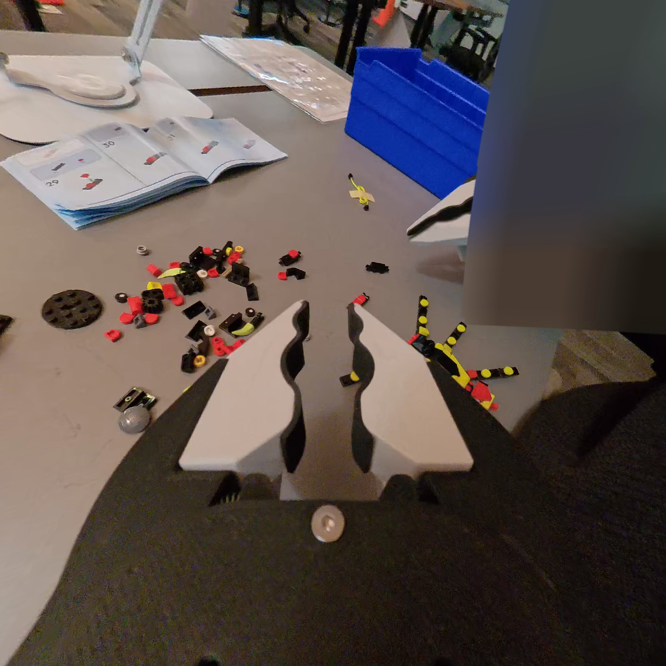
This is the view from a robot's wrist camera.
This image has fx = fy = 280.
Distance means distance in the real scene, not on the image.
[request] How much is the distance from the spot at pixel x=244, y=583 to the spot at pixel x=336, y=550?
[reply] approx 0.6 inches
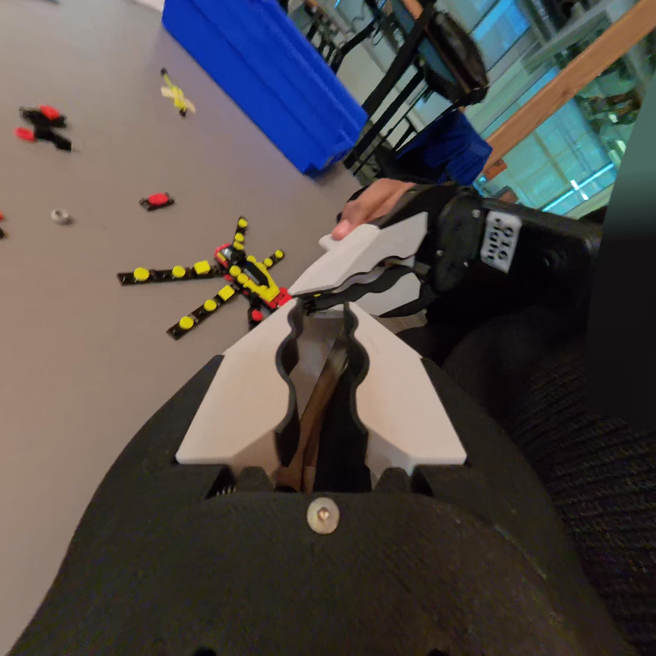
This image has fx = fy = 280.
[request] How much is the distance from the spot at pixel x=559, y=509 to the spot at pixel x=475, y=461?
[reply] approx 4.8 inches
